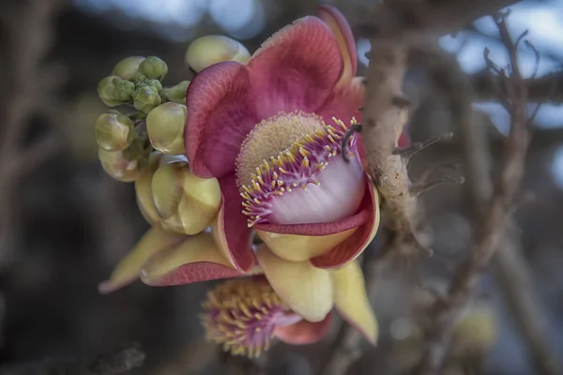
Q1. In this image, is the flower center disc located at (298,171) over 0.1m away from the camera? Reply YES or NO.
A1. YES

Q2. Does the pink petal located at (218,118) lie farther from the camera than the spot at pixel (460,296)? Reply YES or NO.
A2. NO

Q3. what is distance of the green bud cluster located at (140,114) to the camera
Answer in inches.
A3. 12.0in

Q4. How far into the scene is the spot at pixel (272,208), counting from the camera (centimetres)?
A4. 30.3cm

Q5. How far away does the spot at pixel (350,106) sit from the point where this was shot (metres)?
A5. 0.330m

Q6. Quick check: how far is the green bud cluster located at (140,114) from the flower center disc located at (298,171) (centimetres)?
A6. 5.1cm

